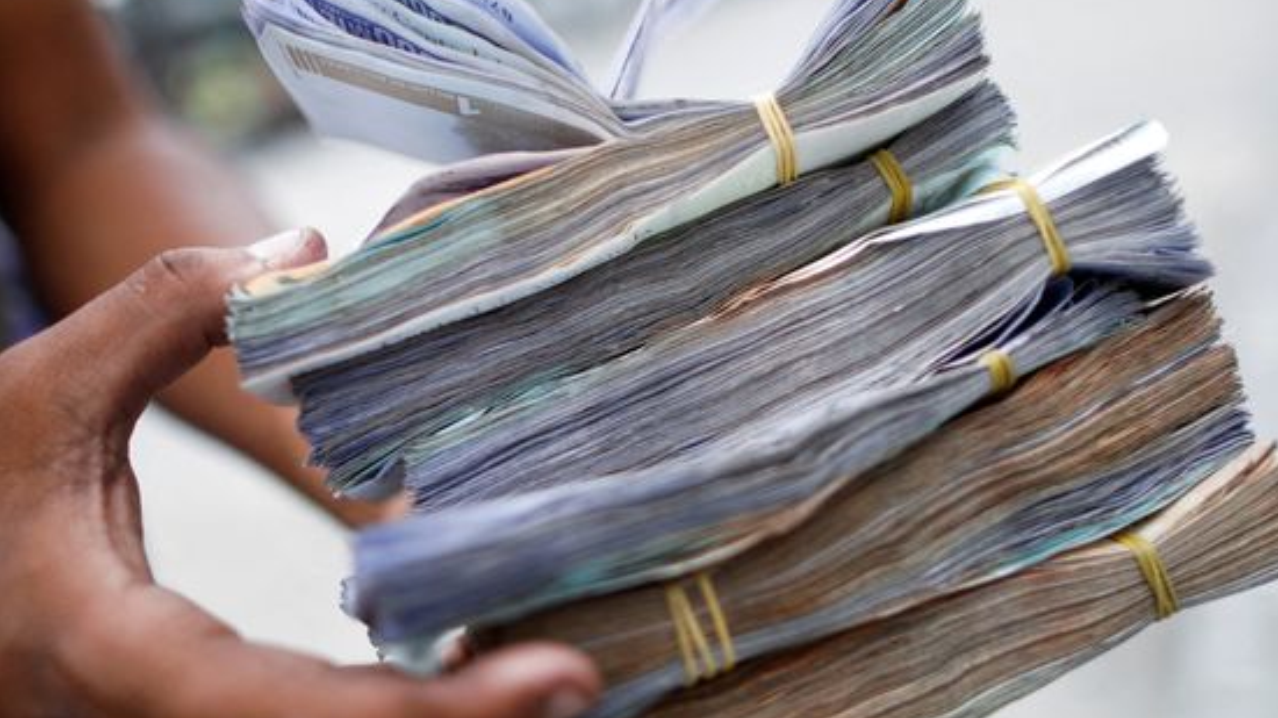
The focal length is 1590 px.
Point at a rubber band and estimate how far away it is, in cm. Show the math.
Pixel: (695, 635)
Edge pixels: (681, 582), (712, 677)
Size in pixels = sqrt((712 - 681)**2 + (677 - 582)**2) = 100 px
Physical size ~ 1.9 cm
Distance from the camera = focal length * physical size / size in pixels = 1590 * 1.9 / 100 = 30.2 cm
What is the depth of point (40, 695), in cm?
27.5
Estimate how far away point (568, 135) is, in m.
0.342
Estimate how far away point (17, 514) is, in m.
0.282
